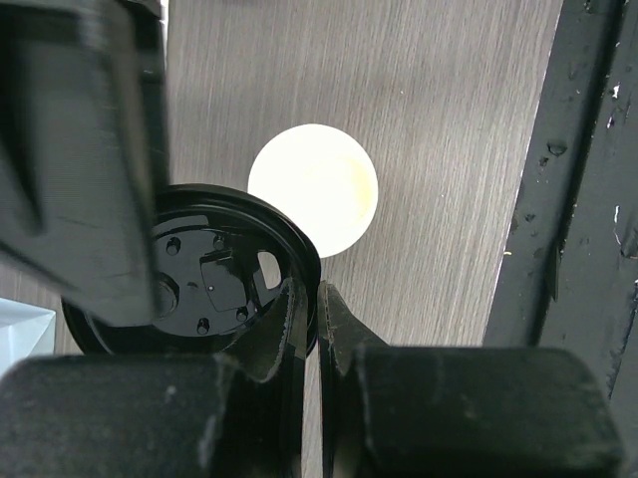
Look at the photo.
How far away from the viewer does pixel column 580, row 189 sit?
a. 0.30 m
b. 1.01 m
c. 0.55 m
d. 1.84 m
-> a
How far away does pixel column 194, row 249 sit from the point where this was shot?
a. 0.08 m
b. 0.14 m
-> b
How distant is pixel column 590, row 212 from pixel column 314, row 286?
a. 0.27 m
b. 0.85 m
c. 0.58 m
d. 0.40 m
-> a
